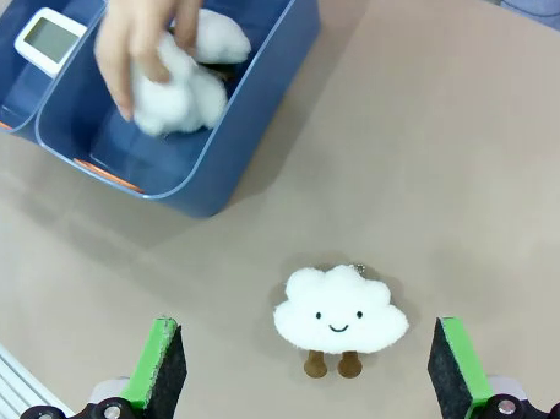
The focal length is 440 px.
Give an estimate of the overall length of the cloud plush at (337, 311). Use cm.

9.7 cm

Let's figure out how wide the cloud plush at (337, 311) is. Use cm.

6.8 cm

